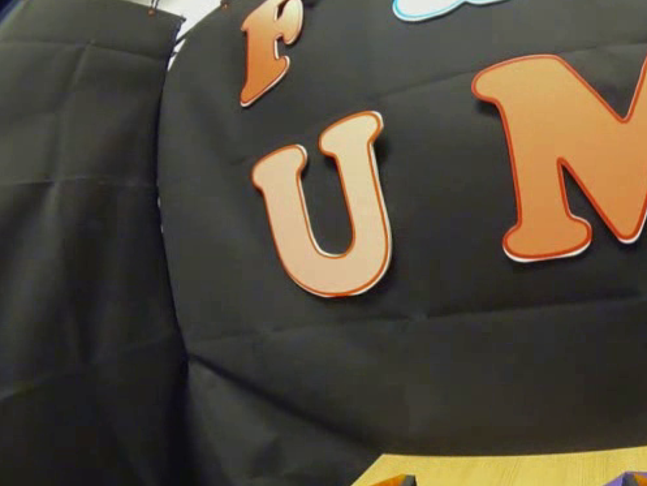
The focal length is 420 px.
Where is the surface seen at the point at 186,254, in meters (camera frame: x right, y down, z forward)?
(-0.337, 0.019, 0.973)

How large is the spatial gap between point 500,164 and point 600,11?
31.1 cm

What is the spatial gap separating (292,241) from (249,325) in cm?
24.4

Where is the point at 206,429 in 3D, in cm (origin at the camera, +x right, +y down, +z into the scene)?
(-35.6, 50.7, 97.6)

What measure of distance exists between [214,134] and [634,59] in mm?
828

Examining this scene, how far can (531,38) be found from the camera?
494 mm

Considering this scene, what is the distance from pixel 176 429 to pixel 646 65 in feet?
4.003

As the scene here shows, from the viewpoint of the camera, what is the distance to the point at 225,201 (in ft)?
2.947

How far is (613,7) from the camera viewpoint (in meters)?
0.400

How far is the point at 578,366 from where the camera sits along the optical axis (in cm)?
50.7

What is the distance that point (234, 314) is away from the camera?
0.906m

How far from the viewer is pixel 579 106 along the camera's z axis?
1.479 feet

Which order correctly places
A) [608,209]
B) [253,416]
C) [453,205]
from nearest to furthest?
[608,209]
[453,205]
[253,416]

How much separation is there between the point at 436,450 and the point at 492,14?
892 millimetres

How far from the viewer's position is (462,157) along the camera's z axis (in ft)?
1.893

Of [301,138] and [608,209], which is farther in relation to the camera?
[301,138]

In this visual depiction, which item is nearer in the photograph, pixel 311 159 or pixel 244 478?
pixel 311 159

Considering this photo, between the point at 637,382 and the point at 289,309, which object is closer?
the point at 637,382

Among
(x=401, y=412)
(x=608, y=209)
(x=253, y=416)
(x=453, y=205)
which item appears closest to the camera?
(x=608, y=209)

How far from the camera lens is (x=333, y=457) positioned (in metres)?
0.846

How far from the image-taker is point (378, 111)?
65.8cm

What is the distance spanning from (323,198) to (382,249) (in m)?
0.155

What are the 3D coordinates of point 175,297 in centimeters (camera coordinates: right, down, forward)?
(-38.8, 13.3, 100.7)
